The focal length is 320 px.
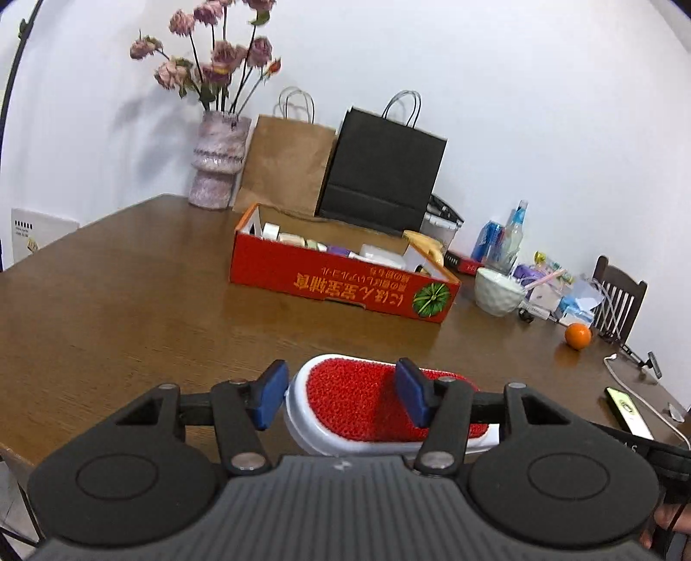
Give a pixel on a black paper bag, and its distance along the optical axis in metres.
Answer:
(380,171), 0.729 metres

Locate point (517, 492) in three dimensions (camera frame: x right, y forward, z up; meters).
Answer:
(0.032, 0.045, -0.038)

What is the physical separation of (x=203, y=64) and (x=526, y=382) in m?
0.828

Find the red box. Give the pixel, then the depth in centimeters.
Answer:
(341, 285), 42.8 centimeters

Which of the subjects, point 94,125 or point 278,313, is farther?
point 94,125

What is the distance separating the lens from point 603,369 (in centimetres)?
51.9

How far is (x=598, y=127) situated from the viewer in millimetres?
788

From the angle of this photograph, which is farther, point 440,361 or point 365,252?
point 365,252

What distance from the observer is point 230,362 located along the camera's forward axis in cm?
27.1

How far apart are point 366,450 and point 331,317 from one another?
28.9 centimetres

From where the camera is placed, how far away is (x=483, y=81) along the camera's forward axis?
0.734 meters

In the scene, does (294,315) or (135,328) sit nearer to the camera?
(135,328)

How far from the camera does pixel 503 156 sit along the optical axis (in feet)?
2.716

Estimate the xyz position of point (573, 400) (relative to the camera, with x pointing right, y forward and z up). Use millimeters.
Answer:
(344, 374, -169)

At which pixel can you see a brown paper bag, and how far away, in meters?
(285, 163), 0.741 meters

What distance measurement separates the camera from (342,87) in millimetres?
729

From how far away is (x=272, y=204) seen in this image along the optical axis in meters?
0.761

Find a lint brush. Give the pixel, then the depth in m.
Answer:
(367, 402), 0.138 m

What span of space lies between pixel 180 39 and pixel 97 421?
94.2 centimetres

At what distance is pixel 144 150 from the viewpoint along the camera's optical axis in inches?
28.89

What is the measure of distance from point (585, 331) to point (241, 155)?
89.7cm
